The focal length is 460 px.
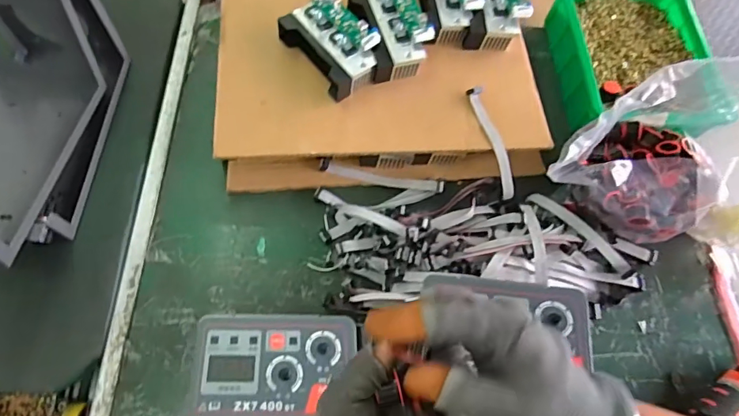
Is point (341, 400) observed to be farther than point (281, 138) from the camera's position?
No

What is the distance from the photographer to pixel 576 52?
2.077 ft

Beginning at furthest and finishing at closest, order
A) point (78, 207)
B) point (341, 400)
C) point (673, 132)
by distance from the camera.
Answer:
point (673, 132)
point (78, 207)
point (341, 400)

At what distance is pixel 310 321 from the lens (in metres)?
0.440

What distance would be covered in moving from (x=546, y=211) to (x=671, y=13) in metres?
0.369

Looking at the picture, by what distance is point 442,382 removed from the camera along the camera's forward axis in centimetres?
24.3

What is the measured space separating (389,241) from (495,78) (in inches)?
10.19

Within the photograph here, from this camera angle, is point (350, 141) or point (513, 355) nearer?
point (513, 355)

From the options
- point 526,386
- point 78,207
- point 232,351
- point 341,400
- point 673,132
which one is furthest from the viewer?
point 673,132

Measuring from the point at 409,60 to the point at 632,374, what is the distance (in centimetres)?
43.2

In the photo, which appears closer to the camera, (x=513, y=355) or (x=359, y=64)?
(x=513, y=355)

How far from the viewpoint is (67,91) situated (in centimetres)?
57.7

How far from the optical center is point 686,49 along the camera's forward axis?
655 millimetres

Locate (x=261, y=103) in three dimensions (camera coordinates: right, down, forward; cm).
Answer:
(-13.3, -12.8, 54.9)

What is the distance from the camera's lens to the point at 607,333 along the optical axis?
54.9cm

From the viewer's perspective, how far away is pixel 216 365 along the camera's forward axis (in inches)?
16.12

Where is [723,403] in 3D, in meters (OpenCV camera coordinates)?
(0.346, 0.192, 0.489)

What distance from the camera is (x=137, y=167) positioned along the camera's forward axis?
57.5 cm

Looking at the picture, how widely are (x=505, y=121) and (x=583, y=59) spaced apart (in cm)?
13.1

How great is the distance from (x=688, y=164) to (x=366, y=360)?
451 mm

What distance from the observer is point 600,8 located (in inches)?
26.65

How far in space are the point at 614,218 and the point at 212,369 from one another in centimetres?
45.4

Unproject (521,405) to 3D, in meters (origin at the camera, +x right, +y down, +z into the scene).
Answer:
(0.074, 0.097, 0.235)
